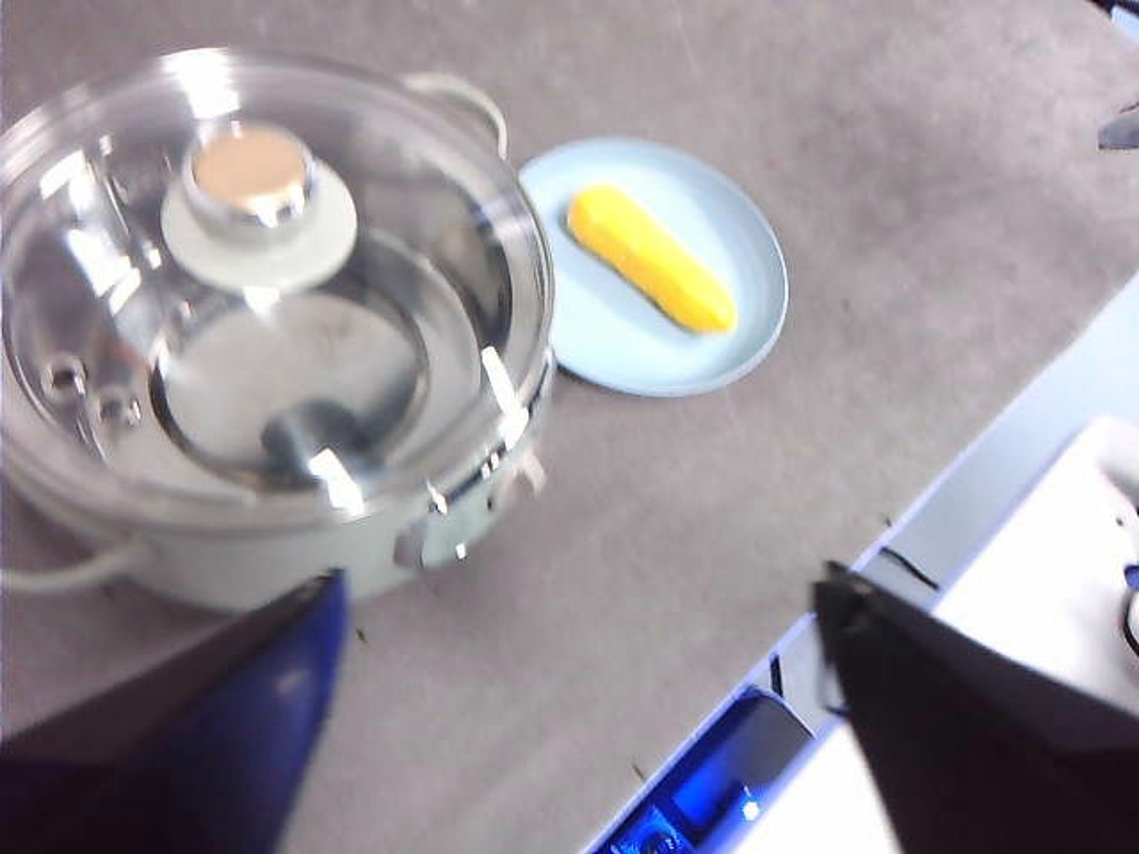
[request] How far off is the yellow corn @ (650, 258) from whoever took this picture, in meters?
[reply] ~0.517 m
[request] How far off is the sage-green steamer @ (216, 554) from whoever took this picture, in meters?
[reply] ~0.309 m
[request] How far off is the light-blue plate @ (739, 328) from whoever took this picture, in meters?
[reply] ~0.536 m
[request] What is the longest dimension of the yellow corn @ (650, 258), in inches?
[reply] ~5.3 in
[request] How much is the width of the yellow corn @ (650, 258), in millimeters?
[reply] ~40 mm
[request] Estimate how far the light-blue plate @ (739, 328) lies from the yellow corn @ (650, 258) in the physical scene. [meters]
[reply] ~0.076 m
